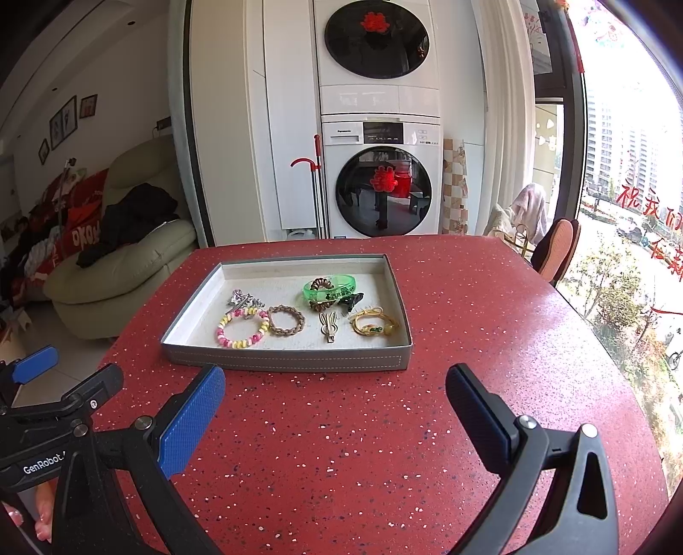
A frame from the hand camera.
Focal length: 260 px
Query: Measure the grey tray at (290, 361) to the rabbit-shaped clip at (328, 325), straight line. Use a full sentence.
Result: The distance from the grey tray at (290, 361) to the rabbit-shaped clip at (328, 325) is 8.0 centimeters.
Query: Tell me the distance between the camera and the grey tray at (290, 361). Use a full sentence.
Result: By my estimate, the grey tray at (290, 361) is 26.1 centimeters from the camera.
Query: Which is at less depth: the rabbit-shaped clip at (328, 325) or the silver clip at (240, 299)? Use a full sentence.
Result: Measured from the camera, the closer of the rabbit-shaped clip at (328, 325) and the silver clip at (240, 299) is the rabbit-shaped clip.
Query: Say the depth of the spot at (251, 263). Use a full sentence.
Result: From where the picture was taken, the spot at (251, 263) is about 43.6 centimeters away.
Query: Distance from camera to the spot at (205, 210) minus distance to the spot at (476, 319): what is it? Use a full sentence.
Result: The range offset of the spot at (205, 210) beyond the spot at (476, 319) is 73.9 centimeters.
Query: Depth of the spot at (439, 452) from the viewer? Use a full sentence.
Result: In camera coordinates, the spot at (439, 452) has a depth of 18.3 centimeters.
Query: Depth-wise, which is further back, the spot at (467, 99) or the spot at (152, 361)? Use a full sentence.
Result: In terms of distance to the camera, between the spot at (467, 99) and the spot at (152, 361) the larger belongs to the spot at (467, 99).
